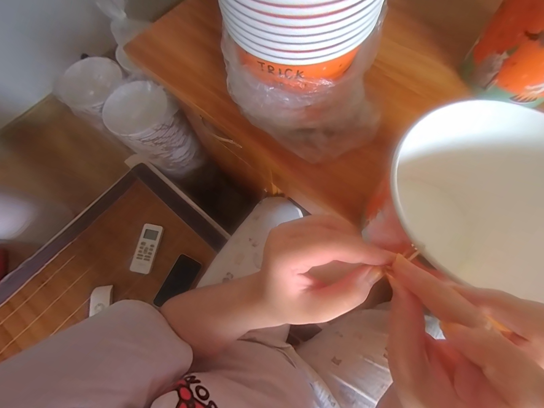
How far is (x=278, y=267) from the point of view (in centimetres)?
17.8

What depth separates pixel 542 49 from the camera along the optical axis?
0.270m

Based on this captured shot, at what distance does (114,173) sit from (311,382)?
1.484 meters

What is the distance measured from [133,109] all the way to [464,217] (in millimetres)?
701

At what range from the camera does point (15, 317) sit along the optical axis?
2.063ft

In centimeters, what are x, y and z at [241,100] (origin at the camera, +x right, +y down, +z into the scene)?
(-3.9, -13.4, 30.4)

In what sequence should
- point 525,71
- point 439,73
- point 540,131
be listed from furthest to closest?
1. point 439,73
2. point 525,71
3. point 540,131

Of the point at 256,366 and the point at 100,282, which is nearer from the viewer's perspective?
the point at 256,366

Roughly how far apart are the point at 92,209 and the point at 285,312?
2.488 ft

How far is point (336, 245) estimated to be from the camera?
0.164 metres

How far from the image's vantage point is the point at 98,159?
1.311m

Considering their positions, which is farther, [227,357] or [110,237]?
[110,237]

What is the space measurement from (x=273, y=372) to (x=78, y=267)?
610mm

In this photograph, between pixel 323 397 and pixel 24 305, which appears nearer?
pixel 323 397

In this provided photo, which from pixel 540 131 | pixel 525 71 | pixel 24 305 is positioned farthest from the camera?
pixel 24 305

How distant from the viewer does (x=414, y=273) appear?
0.145 m

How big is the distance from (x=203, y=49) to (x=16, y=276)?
0.811 metres

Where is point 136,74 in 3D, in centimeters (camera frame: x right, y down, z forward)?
(-35.6, -33.9, 61.7)

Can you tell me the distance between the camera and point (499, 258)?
0.242 metres

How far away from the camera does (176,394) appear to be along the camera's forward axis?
227 millimetres

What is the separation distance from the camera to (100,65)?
0.629m

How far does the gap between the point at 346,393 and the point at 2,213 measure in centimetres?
109.0

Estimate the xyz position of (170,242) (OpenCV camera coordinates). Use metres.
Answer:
(-0.281, 0.106, 0.649)
